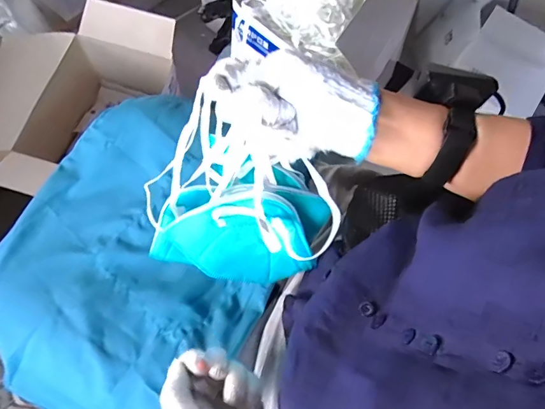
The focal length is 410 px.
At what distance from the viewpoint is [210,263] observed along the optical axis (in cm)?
40.4

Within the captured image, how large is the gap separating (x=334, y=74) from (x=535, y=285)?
0.210 m

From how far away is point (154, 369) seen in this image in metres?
0.419

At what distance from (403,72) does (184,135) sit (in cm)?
54.5

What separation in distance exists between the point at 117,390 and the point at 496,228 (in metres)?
0.381

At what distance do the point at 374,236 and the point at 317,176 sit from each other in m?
0.070

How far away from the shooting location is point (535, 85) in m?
1.001

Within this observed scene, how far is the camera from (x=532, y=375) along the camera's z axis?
19.5 cm

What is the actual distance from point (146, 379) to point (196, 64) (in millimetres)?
956

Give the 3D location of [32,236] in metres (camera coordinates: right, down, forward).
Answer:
(-0.287, 0.038, 0.495)

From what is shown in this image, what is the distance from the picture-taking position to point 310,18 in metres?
0.615

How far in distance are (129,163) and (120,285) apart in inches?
5.98

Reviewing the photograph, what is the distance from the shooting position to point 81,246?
48.4 centimetres

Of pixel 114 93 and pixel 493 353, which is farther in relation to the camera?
pixel 114 93

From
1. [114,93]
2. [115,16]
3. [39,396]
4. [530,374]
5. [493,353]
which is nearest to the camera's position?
[530,374]

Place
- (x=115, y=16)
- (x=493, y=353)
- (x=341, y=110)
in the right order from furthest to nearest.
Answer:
(x=115, y=16), (x=341, y=110), (x=493, y=353)

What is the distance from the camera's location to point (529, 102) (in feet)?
3.416

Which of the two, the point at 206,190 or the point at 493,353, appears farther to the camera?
the point at 206,190

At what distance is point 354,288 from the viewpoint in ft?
1.135

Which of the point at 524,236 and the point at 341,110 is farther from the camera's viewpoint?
the point at 341,110

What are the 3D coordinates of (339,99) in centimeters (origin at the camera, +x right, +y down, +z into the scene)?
(5.5, -8.6, 33.9)

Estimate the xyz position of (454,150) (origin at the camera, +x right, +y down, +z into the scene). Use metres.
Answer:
(0.156, -0.047, 0.354)

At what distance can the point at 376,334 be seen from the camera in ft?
1.011
